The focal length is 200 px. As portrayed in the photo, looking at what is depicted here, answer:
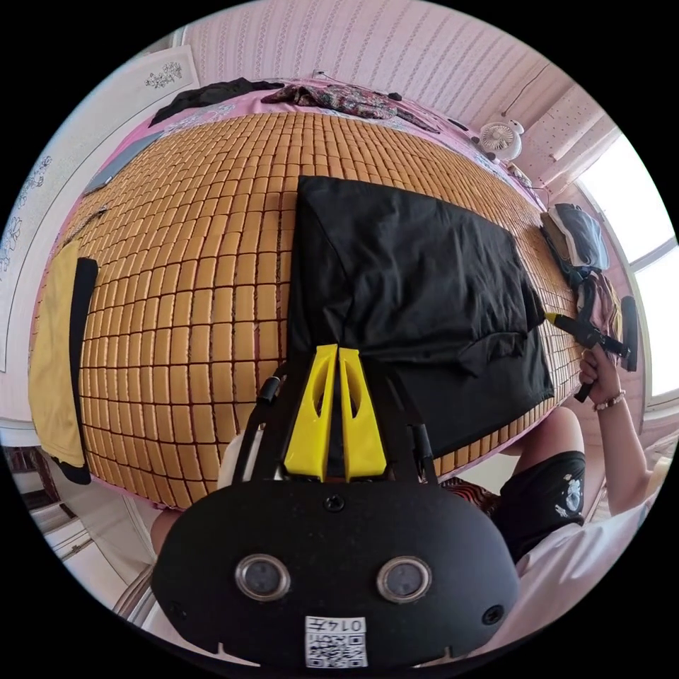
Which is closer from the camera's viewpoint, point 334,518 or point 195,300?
point 334,518

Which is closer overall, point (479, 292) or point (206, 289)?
point (206, 289)

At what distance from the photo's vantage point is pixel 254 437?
0.222 ft

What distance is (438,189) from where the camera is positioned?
0.331 m

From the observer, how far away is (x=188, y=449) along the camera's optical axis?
0.152 meters

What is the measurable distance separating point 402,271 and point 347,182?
16.8cm

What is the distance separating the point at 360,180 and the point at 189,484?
19.54 inches

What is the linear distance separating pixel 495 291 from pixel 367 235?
243 mm

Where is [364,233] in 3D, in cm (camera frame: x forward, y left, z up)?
(22.5, -2.7, 14.2)

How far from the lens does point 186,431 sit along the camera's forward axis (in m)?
0.155

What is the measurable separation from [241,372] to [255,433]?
0.131 metres

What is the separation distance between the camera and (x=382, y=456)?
0.207 ft

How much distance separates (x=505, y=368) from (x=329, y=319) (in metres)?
0.285

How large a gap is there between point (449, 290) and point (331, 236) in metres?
0.169

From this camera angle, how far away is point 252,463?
0.196 feet

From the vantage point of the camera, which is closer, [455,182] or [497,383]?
[497,383]

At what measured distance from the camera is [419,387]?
0.708 feet

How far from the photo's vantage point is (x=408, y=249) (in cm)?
24.0

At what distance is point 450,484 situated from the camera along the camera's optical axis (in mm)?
385

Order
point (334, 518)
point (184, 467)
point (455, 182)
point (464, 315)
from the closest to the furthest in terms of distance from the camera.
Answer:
point (334, 518)
point (184, 467)
point (464, 315)
point (455, 182)

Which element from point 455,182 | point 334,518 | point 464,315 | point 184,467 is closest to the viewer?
point 334,518

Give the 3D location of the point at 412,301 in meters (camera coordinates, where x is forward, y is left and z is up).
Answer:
(0.224, -0.082, 0.053)

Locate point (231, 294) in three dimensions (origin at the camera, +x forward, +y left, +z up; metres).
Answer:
(0.192, 0.121, 0.056)
